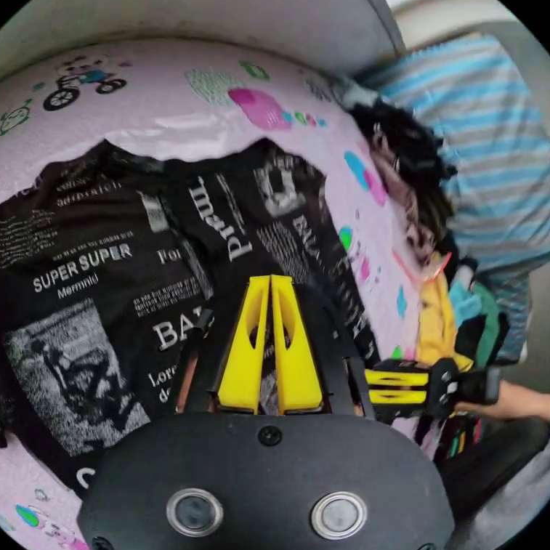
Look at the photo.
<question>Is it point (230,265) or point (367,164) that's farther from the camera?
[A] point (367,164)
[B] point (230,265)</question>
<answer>[A] point (367,164)</answer>
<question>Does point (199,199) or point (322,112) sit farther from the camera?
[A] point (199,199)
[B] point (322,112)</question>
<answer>[B] point (322,112)</answer>
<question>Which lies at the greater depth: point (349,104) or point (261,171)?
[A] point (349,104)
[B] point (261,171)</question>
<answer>[A] point (349,104)</answer>
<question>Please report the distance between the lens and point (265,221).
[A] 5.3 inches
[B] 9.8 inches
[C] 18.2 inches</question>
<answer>[B] 9.8 inches</answer>
